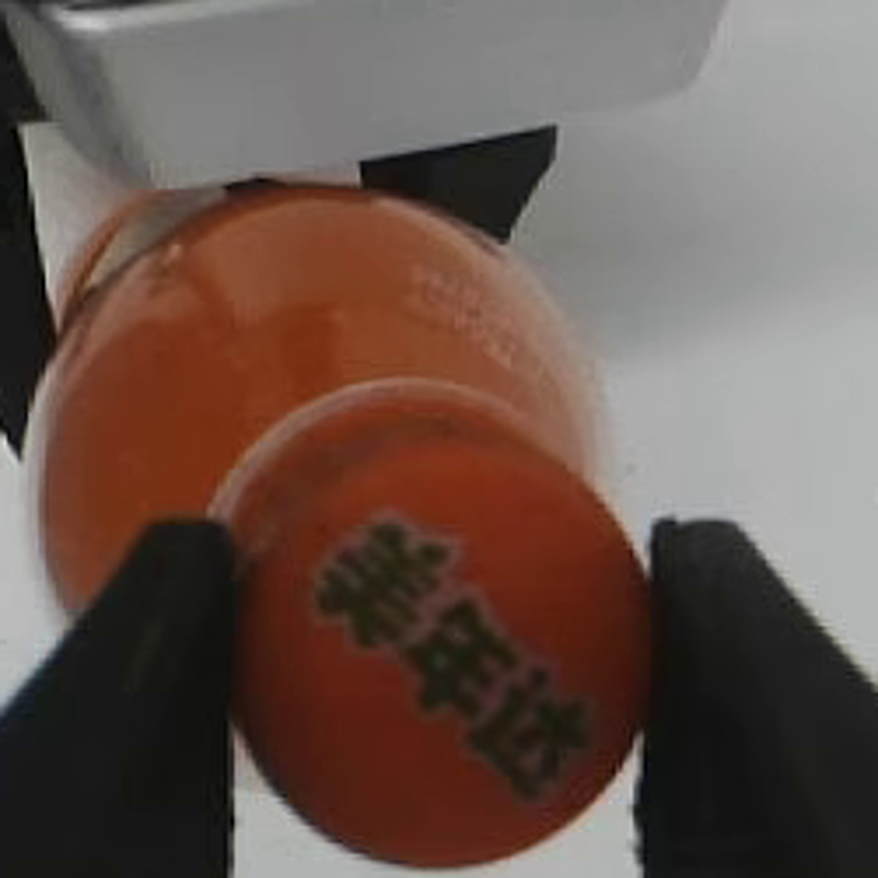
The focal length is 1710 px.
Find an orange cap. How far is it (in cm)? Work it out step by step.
Location: (442, 638)
Edge pixels: (442, 414), (442, 865)
Size in the image = 865 − 414 = 451 px
Physical size ≈ 3.0 cm
Distance = focal length × physical size ÷ size in the image = 1710 × 3.0 ÷ 451 = 11.4 cm
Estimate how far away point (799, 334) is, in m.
0.387
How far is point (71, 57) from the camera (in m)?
0.155
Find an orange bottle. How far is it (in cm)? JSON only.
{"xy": [372, 341], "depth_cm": 16.1}
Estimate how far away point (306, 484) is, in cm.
11.6
